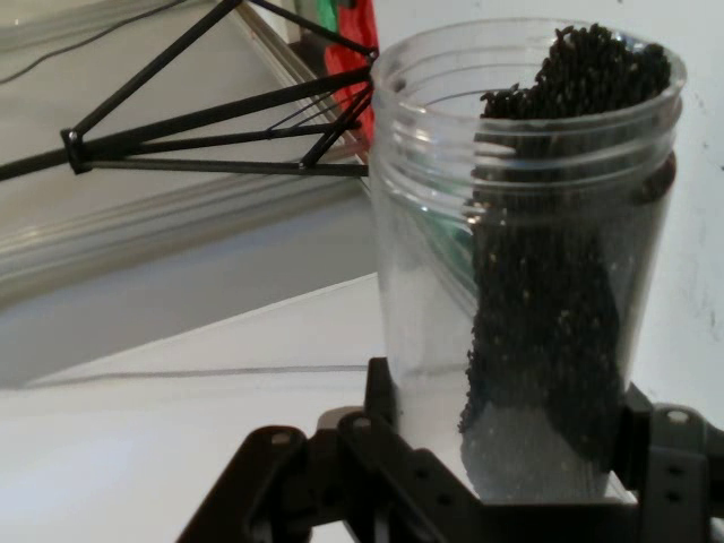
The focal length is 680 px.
**Quick one: the surface at 722,224 nearer the lens than the surface at 145,361? (Y/N)**
Y

**Need depth of the surface at 718,164 from the camera. (in millimetres) No need to be exact.**
360 millimetres

**i need the depth for the surface at 293,235
(in millimetres) No need to be exact.**
1171 millimetres

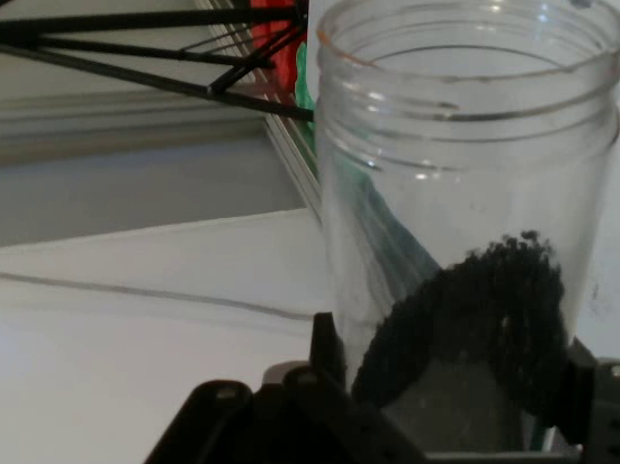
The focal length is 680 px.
**Quick one: the surface at 47,58 nearer the lens than the surface at 164,57? (Y/N)**
Y

**Need depth of the surface at 288,158 from the camera. (in millimetres) No need to be exact.**
1109 millimetres

**i need the depth for the surface at 90,351
(in millimetres) No need to be exact.**
784 millimetres

